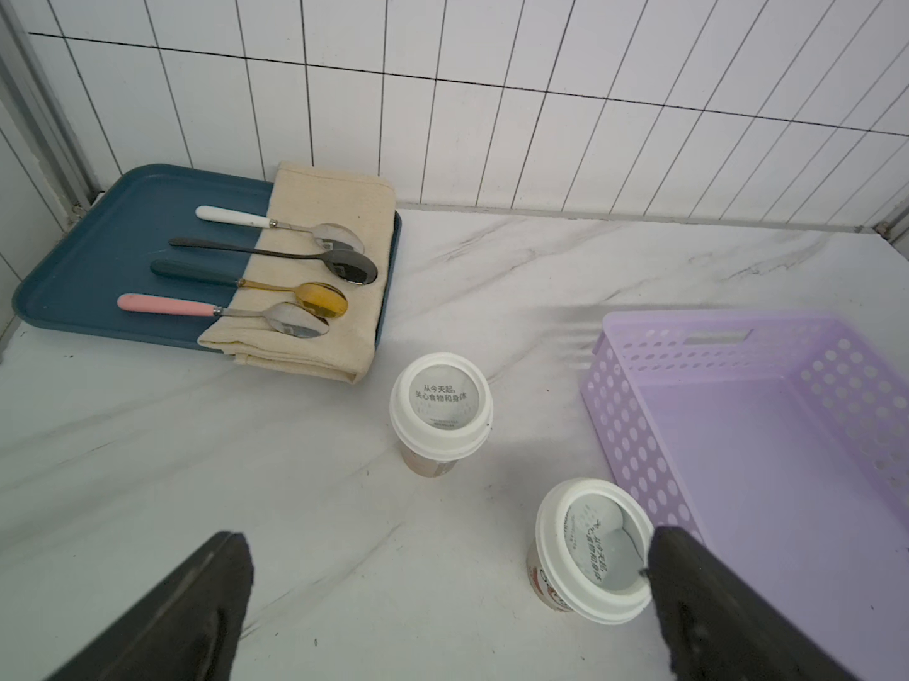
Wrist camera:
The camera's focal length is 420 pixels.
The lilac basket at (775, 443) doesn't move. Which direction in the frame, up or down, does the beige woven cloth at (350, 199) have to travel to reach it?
Down
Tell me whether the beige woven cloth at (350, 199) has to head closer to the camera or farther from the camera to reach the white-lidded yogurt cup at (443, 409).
Closer
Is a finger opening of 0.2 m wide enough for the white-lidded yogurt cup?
Yes
